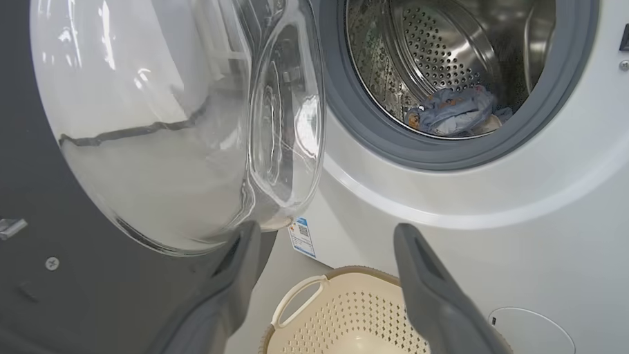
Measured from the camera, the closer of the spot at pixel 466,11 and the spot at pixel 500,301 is the spot at pixel 500,301.
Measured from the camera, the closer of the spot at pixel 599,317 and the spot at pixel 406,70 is the spot at pixel 599,317.
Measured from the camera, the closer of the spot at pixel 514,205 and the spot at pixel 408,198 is the spot at pixel 514,205.
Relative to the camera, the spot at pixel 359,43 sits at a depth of 61.6 cm.
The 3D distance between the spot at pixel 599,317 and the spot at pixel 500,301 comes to 10.4 cm.
